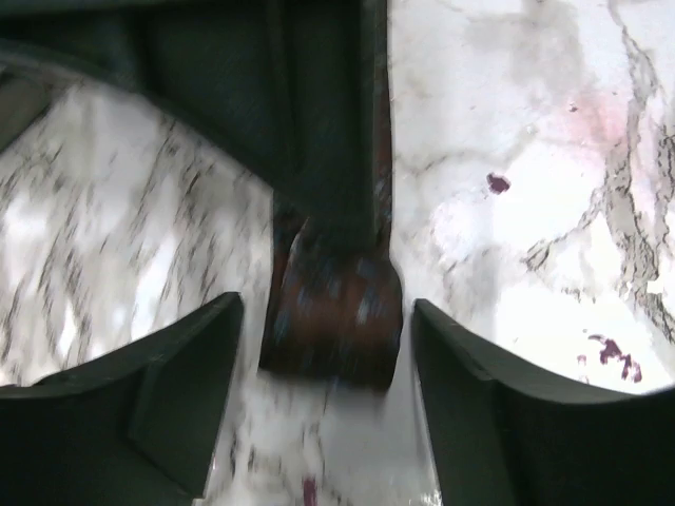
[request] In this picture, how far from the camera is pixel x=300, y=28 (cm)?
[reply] 10.2cm
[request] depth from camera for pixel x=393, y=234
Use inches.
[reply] 6.4in
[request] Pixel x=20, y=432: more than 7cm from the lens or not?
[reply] no
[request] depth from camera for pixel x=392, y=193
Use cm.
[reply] 16.3cm
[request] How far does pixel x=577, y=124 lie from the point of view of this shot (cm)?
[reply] 17.4cm
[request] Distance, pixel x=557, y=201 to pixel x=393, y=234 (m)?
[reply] 0.070m
